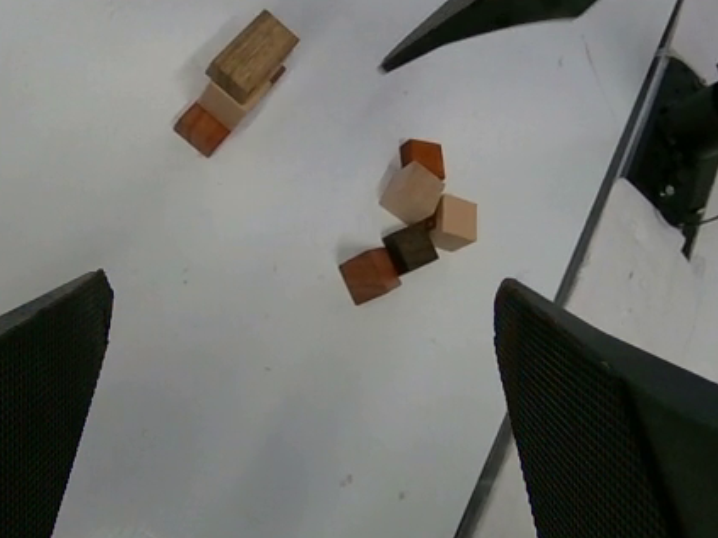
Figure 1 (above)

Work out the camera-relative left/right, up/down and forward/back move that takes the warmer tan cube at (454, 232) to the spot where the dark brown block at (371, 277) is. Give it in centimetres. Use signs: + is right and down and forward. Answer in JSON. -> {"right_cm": -6.1, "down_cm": 2.9, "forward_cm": -3.1}
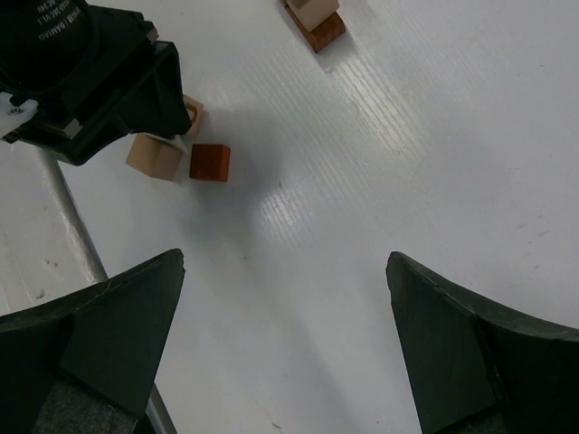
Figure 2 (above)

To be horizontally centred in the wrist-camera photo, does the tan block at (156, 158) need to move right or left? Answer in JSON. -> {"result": "right"}
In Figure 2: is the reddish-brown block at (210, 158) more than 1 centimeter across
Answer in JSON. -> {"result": true}
